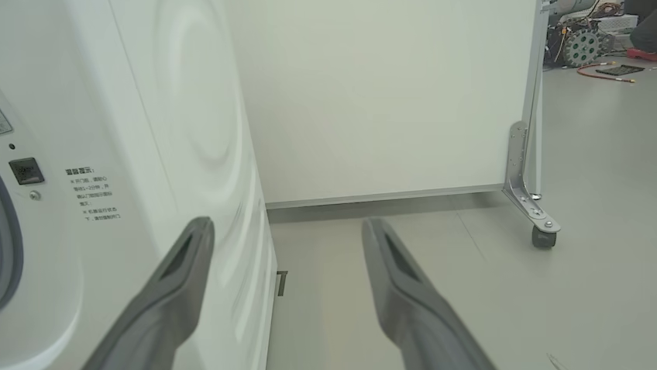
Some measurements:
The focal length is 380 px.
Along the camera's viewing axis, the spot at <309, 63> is 83.6 centimeters out.
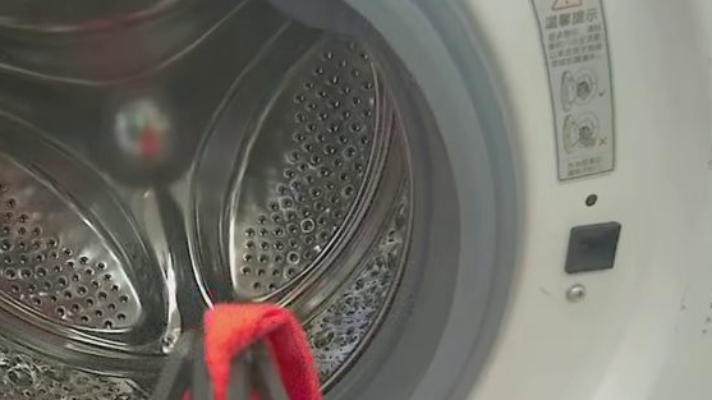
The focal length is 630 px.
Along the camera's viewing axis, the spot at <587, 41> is 23.8 centimeters out.
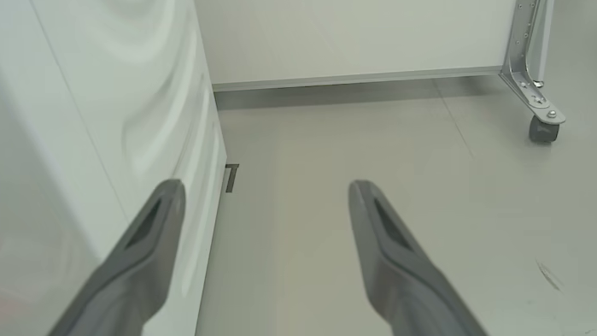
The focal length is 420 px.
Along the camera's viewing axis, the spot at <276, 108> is 99.2 centimeters out.
